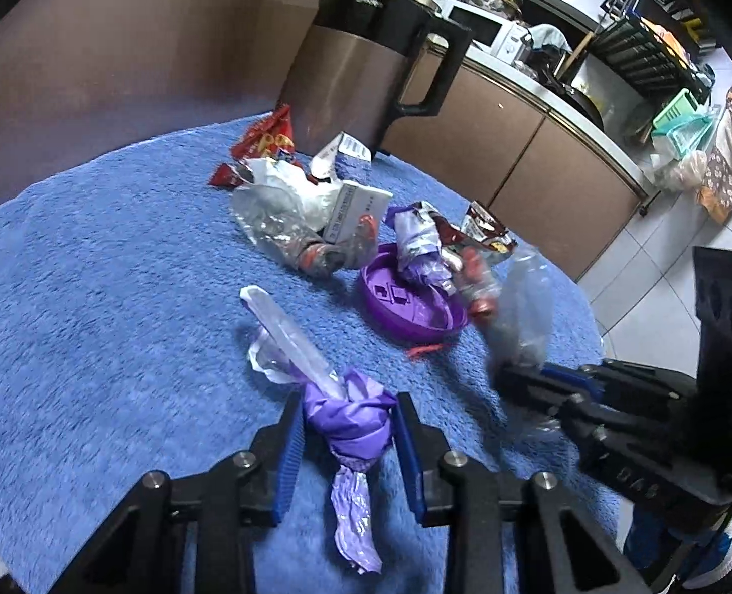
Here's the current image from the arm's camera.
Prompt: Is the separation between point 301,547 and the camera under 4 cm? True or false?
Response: False

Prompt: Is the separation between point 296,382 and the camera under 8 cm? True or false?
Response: False

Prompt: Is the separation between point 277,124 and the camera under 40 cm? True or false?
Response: True

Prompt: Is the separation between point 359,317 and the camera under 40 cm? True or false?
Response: True

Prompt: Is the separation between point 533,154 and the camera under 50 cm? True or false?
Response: False

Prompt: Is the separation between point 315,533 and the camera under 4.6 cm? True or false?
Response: False

